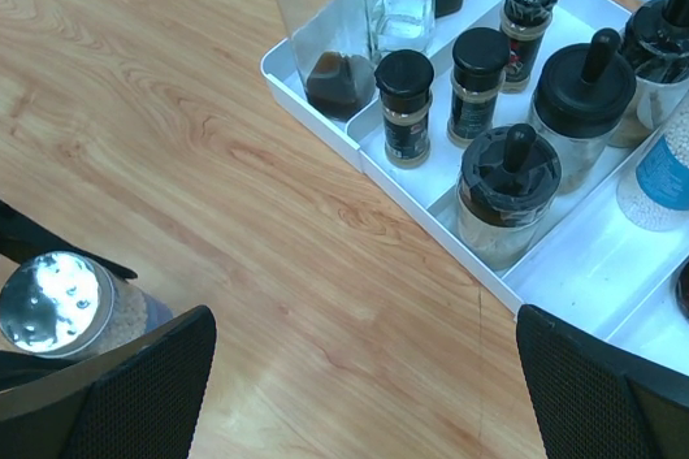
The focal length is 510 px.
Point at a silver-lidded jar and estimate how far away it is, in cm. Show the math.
Pixel: (61, 307)
Opposite edges: (53, 356), (107, 269)
Apparent span = sqrt((107 - 53)^2 + (356 - 269)^2) = 102 px
Actual span ≈ 5.4 cm
Depth = focal length * actual span / apparent span = 510 * 5.4 / 102 = 27.0 cm
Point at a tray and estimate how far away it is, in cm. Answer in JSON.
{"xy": [602, 272], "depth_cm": 39.6}
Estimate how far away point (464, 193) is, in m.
0.324
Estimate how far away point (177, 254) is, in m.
0.441
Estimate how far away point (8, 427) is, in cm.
6.6
